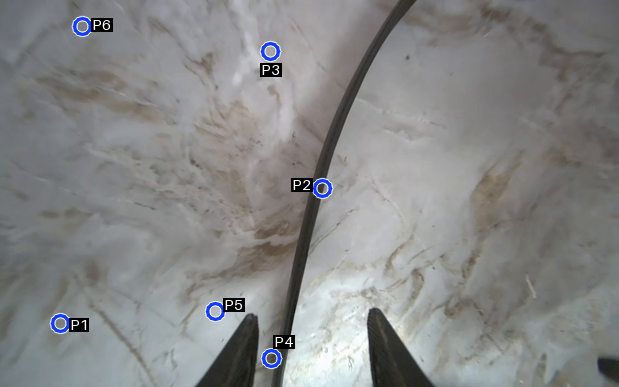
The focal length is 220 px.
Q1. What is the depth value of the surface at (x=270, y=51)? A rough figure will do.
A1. 14 centimeters

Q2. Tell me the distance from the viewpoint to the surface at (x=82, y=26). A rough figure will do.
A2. 12 centimeters

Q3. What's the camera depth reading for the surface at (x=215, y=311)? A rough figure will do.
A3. 13 centimeters

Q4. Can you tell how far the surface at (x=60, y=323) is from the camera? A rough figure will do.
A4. 12 centimeters

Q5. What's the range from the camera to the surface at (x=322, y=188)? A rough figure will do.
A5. 14 centimeters

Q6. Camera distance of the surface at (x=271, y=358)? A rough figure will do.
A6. 13 centimeters

